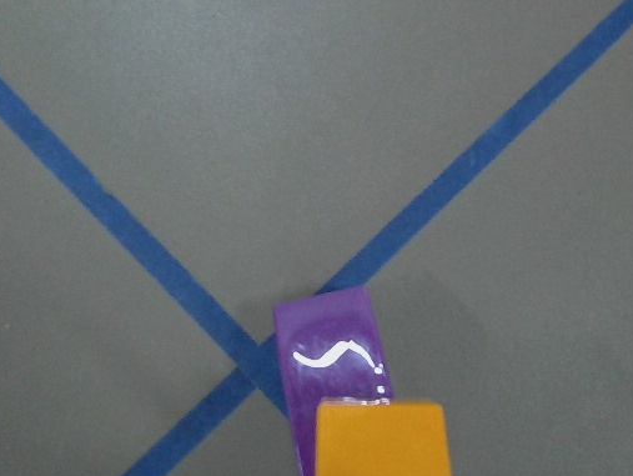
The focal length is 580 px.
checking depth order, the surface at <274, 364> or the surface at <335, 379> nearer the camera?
The surface at <335, 379>.
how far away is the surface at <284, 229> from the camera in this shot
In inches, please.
8.1 inches.
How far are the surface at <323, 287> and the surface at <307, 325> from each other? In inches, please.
1.1 inches.
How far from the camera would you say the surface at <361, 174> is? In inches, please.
8.4 inches.
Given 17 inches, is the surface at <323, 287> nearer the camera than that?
Yes.
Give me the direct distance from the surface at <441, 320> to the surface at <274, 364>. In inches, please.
2.4 inches.
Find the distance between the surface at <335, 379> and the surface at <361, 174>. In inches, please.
3.1 inches.
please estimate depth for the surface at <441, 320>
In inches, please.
8.0 inches.
